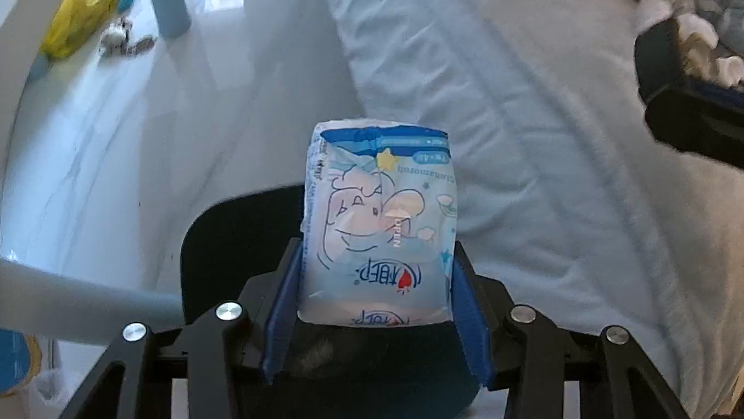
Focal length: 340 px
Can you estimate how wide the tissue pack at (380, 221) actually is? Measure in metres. 0.052 m
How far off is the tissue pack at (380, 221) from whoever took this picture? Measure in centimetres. 10.8 cm
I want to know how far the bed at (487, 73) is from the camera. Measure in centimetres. 22.2 cm
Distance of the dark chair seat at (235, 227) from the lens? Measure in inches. 9.8 in
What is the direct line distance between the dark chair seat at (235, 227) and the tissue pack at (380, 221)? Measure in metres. 0.184 m
